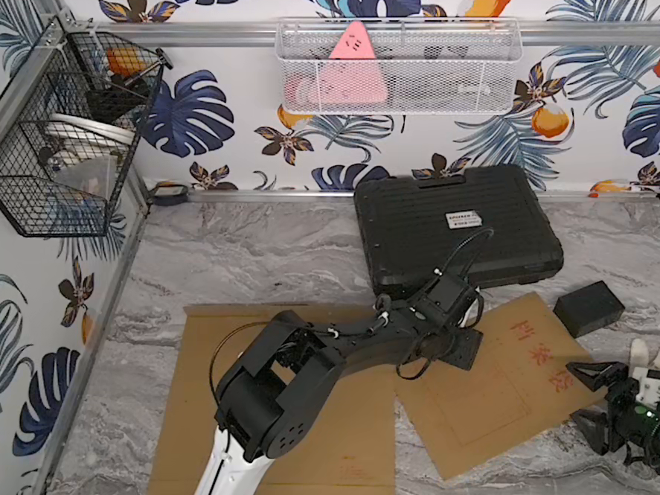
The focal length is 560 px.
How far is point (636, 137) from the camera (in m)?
1.162
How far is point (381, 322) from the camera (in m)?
0.673
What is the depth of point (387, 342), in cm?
66.4
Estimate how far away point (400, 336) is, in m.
0.689
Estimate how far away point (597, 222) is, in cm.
120.2
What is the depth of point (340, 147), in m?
1.188
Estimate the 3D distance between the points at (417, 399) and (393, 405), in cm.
4.0
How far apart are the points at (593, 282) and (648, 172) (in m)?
0.367
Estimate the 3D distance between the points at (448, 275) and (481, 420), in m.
0.279
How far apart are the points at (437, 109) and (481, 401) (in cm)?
49.7
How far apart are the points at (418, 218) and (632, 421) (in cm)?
52.3
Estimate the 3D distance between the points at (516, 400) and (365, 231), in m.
0.424
